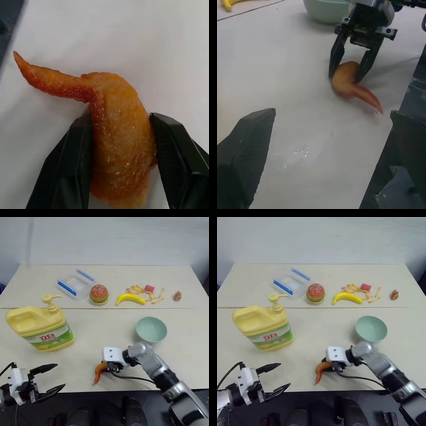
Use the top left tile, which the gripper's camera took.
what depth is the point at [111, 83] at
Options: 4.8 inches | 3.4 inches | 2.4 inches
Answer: 3.4 inches
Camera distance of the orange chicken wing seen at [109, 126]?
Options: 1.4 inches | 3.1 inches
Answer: 3.1 inches
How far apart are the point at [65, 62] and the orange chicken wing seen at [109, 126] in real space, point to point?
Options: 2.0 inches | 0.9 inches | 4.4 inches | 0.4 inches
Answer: 2.0 inches
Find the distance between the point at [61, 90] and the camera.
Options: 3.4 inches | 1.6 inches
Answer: 3.4 inches
